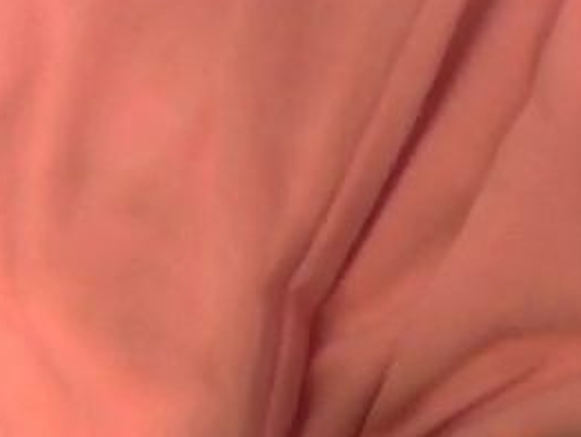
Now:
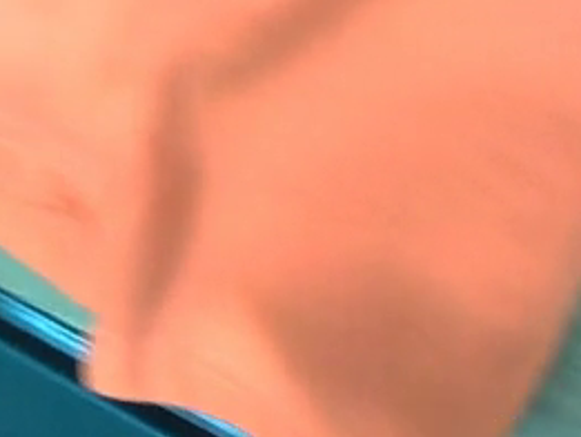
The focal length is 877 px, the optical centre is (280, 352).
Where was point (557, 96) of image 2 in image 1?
out of view
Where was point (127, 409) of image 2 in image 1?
out of view
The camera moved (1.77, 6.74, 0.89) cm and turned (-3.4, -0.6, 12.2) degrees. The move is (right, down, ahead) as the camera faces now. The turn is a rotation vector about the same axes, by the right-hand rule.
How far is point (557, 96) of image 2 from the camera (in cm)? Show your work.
Same point in image 1: out of view, so can't triangulate
Estimated depth ≈ 15.1 cm
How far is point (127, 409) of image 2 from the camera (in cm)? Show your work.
Same point in image 1: out of view, so can't triangulate
Estimated depth ≈ 22.7 cm
